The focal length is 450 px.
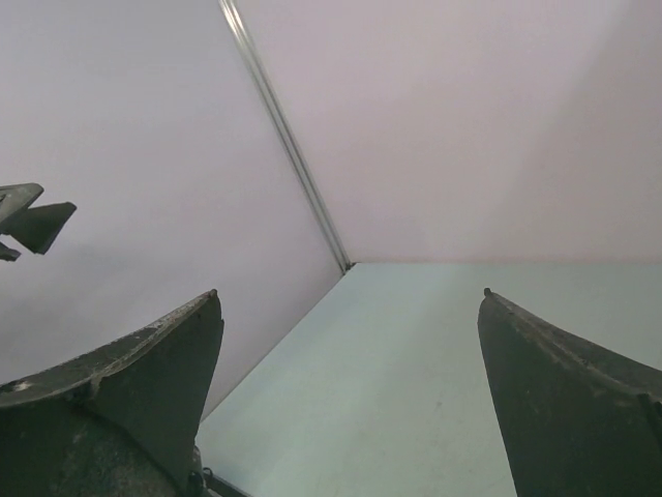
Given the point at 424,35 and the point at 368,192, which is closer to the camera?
the point at 424,35

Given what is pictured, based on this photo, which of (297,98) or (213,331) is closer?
(213,331)

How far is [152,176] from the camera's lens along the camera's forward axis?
3.312 ft

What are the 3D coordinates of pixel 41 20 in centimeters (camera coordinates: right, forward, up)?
(-54.8, 87.0, 43.4)

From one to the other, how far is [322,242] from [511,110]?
0.681 m

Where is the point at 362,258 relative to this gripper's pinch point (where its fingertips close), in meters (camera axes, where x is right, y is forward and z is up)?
(0.091, 1.202, -0.013)

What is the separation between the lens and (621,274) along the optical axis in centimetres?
84.1

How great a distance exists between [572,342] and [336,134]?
1114 mm

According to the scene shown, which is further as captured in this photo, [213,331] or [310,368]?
[310,368]

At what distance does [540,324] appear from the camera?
110 millimetres

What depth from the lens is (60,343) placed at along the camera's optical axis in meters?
0.880

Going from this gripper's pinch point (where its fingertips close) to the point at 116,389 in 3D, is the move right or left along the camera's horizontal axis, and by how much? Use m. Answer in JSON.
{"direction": "left", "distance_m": 0.046}

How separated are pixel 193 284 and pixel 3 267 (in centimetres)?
37.1

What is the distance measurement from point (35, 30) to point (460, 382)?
1021 mm

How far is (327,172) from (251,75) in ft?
1.066

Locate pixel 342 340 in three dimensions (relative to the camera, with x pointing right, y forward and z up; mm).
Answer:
(29, 1040, -213)

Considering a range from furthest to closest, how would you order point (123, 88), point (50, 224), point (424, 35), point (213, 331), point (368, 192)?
point (368, 192), point (123, 88), point (424, 35), point (50, 224), point (213, 331)

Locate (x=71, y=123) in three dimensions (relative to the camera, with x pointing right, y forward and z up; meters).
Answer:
(-0.509, 0.900, 0.246)

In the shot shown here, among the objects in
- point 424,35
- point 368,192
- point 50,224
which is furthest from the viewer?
point 368,192

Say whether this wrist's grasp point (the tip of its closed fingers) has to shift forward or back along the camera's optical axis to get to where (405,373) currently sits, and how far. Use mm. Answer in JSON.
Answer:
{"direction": "forward", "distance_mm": 704}

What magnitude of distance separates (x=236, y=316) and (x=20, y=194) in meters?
0.678

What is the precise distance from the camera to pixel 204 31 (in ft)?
3.631

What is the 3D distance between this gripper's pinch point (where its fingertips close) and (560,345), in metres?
0.070

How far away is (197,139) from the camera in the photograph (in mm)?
1085

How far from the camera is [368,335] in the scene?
1014 mm

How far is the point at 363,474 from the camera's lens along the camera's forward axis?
2.284ft

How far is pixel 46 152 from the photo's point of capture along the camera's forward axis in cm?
87.0
